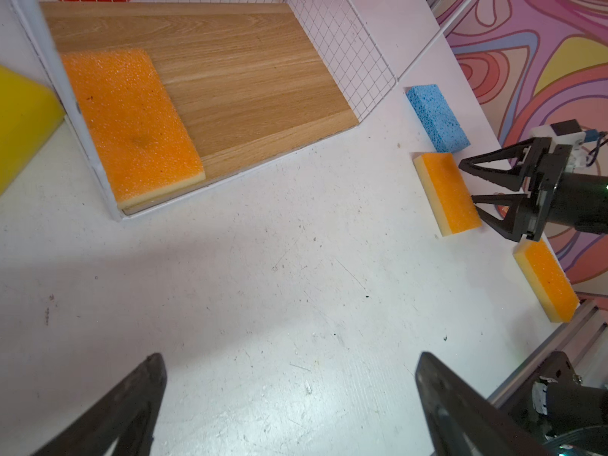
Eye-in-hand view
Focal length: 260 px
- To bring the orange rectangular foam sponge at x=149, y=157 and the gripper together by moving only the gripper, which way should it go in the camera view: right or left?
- left
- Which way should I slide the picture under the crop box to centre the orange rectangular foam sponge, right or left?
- right
